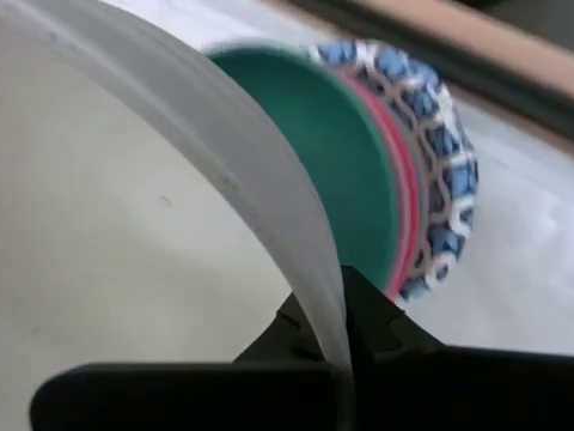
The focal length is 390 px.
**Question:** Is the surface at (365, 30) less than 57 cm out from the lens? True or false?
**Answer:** True

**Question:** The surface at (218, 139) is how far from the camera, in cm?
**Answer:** 6.0

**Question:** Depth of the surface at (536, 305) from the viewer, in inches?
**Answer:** 10.9

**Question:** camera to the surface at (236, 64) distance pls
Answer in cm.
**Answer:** 18.9

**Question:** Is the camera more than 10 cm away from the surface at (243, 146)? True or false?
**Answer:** False

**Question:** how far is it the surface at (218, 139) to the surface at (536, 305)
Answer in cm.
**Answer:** 29.8

